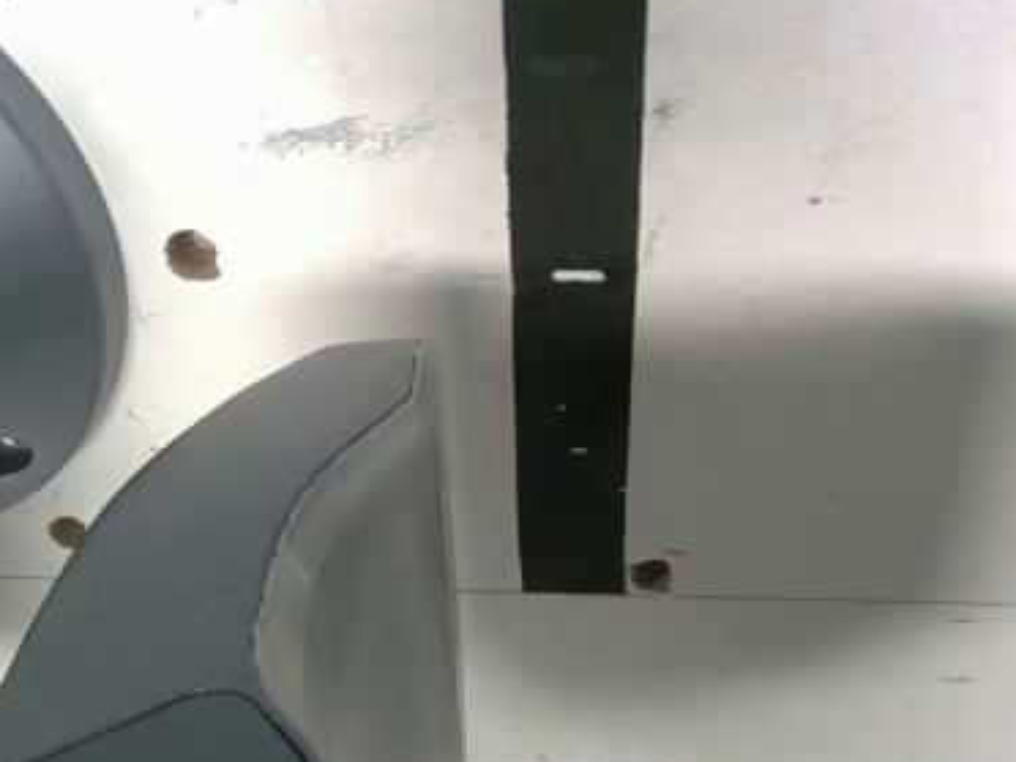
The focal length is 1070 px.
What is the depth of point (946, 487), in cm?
18.6
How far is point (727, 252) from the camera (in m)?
0.165
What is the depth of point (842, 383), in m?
0.176
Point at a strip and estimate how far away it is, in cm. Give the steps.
Position in the image: (574, 203)
Edge pixels: (509, 193), (640, 193)
Size in the image = 640 − 509 = 131 px
True size ≈ 2.0 cm
Distance = focal length × true size ÷ size in the image = 1070 × 2.0 ÷ 131 = 16.3 cm
